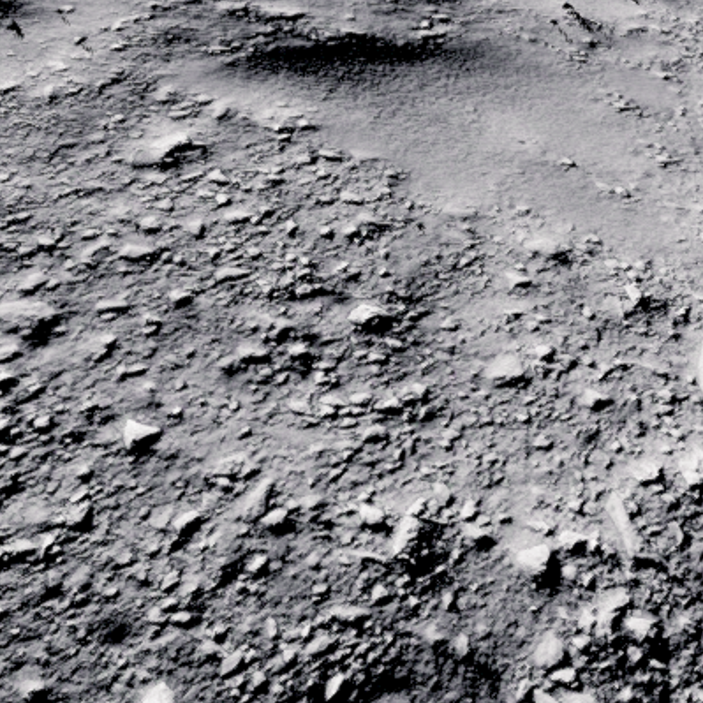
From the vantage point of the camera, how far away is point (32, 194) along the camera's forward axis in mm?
1522

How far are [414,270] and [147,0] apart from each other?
1748mm

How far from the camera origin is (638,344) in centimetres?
152

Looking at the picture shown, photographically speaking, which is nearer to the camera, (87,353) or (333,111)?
(87,353)

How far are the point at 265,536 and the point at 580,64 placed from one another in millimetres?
2484

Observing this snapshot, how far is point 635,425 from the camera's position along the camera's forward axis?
1339 mm

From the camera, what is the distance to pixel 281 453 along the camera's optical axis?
1136 millimetres

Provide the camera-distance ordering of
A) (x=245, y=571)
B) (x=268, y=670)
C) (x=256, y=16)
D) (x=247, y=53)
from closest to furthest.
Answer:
(x=268, y=670)
(x=245, y=571)
(x=247, y=53)
(x=256, y=16)

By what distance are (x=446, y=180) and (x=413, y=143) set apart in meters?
0.21

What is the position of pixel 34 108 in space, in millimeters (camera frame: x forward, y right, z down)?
(1774, -985, -739)

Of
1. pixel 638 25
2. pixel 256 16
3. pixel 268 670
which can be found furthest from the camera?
pixel 638 25

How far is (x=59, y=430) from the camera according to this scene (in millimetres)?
1084

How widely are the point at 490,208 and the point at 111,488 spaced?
1.35m

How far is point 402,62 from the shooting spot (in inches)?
93.3

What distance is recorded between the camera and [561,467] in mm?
1229

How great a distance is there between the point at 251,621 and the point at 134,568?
0.23 metres

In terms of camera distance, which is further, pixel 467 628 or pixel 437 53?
pixel 437 53

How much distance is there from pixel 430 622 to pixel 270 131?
61.0 inches

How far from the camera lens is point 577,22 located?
2.96 meters

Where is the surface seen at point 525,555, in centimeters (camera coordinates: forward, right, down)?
(108, 34, 40)

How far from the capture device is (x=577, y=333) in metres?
1.51

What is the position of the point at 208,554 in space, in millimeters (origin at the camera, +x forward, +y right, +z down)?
(975, -262, 372)

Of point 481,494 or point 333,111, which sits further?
point 333,111
